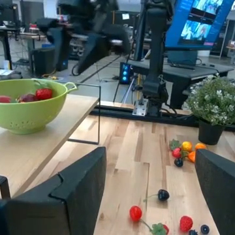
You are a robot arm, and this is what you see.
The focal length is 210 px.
Query: How far is the colander @ (19,104) displaced sideways from the gripper fingers, in centimetres? No need to be exact.
Result: Looks like 17cm to the left.
Query: How far ahead of your fingertips is the colander @ (19,104), counting only the way the gripper faces, in centimetres? No need to be exact.
Result: About 20cm, forward only.
